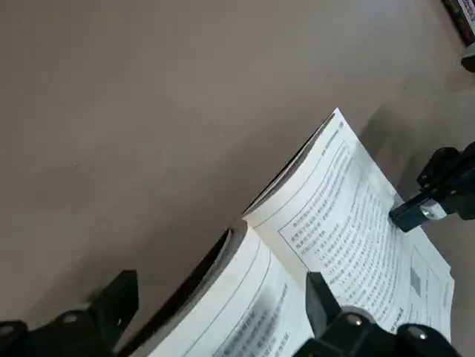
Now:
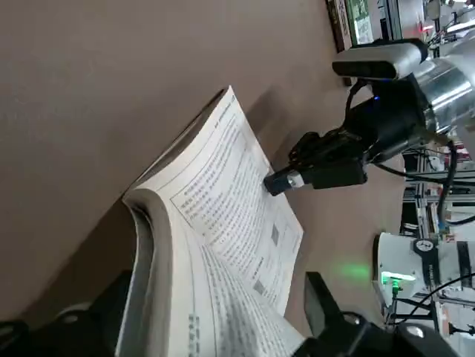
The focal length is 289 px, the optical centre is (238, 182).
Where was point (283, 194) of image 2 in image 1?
[419, 228]
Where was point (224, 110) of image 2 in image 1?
[331, 137]
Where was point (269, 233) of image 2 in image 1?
[406, 279]
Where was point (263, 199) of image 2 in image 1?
[392, 236]
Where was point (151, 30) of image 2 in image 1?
[248, 69]
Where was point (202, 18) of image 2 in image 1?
[297, 48]
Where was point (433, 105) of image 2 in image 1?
out of view
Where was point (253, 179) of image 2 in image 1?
[375, 212]
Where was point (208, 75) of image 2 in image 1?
[310, 102]
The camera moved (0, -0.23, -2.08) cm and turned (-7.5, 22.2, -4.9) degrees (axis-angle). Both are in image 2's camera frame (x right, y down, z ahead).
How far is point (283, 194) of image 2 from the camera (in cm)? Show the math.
Match in image 1: (419, 228)
Lens distortion: small
Corrected for the turn = (419, 228) rotated by (7.5, -22.2, 4.9) degrees = (285, 194)
Disparity in x = 285 - 283 = 2 px, too small to triangulate
Depth by eye ≈ 40.1 cm
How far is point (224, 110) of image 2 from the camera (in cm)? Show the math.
Match in image 1: (331, 137)
Lens distortion: small
Corrected for the turn = (331, 137) rotated by (7.5, -22.2, 4.9) degrees = (222, 103)
Disparity in y = 103 - 110 = -7 px, too small to triangulate
Depth by eye ≈ 29.3 cm
